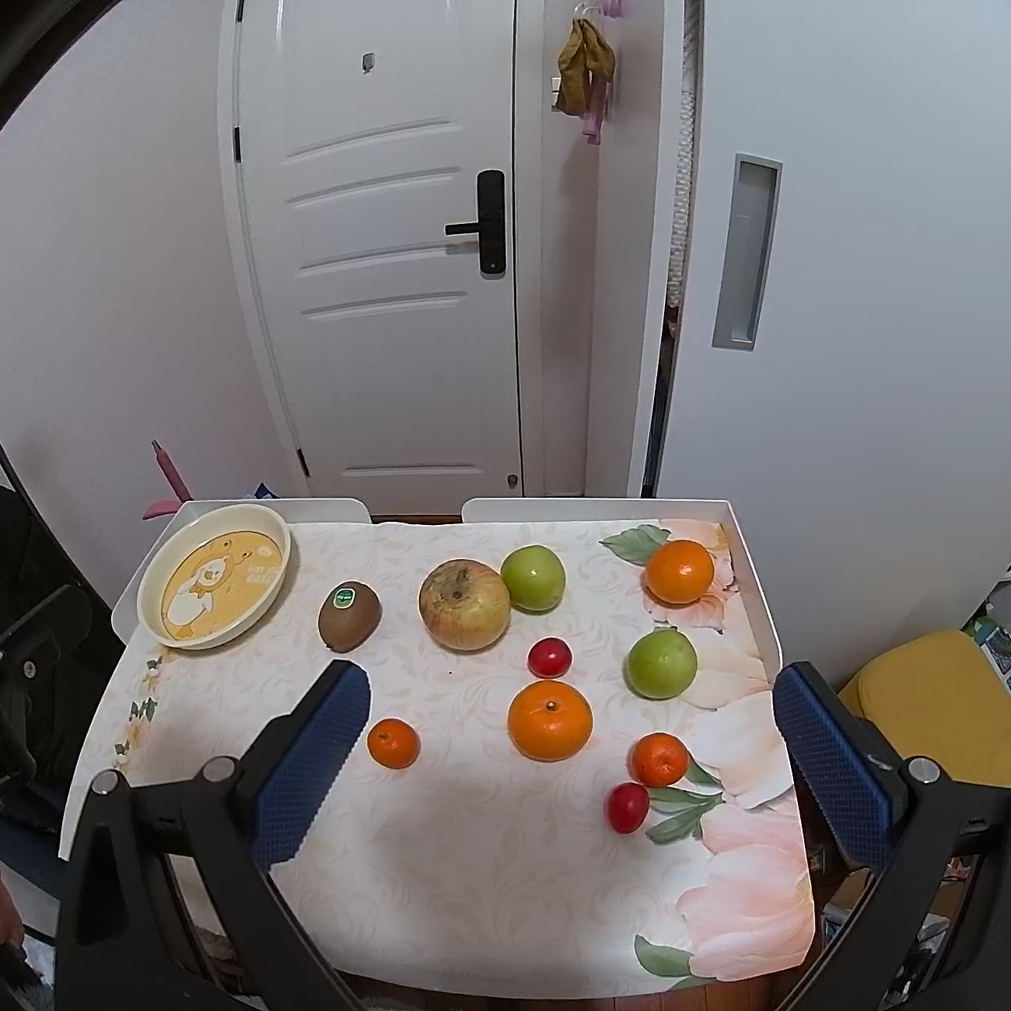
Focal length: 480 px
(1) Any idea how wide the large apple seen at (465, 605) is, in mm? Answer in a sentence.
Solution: The real width of the large apple seen at (465, 605) is roughly 70 mm.
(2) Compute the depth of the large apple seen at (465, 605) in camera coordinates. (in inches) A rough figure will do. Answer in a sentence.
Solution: The large apple seen at (465, 605) is at a depth of 13 in.
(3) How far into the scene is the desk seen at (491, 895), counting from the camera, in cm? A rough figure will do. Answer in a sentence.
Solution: Along the camera's viewing axis, the desk seen at (491, 895) is 23 cm out.
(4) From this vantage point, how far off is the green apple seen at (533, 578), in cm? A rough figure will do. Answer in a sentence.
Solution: The green apple seen at (533, 578) sits 38 cm from the camera.
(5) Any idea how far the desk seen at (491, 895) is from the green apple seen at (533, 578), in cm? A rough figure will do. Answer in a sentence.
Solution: Measured in 3D, the distance from the desk seen at (491, 895) to the green apple seen at (533, 578) is 24 cm.
